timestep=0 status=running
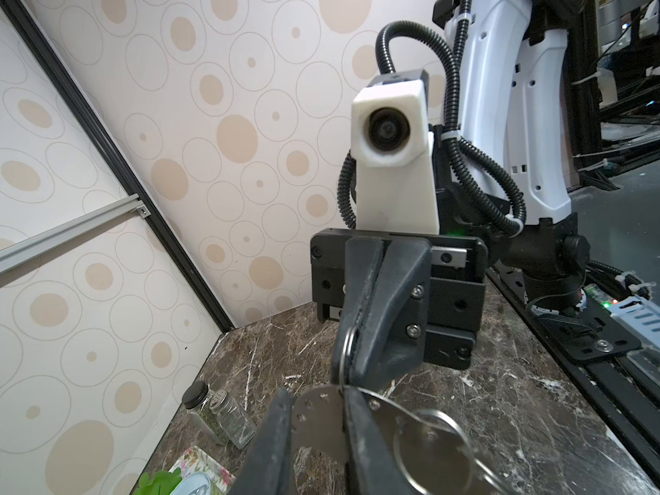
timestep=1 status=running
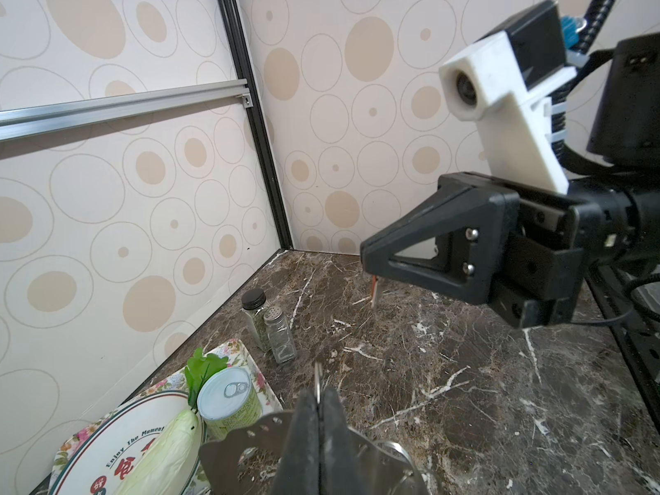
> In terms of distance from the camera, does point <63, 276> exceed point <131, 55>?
No
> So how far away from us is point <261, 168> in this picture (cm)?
Approximately 80.4 cm
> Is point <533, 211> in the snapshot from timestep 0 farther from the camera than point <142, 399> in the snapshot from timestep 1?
No
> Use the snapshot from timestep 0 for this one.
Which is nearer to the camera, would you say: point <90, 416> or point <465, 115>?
Point <465, 115>
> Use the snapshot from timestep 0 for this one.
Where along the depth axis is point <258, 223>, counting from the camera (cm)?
Approximately 75.4 cm
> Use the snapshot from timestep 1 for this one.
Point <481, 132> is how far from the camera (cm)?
Approximately 17.9 cm
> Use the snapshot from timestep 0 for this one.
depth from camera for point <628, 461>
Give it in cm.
Approximately 26.8 cm
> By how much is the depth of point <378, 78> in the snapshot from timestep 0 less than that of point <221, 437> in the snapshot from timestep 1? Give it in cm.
21.2 cm
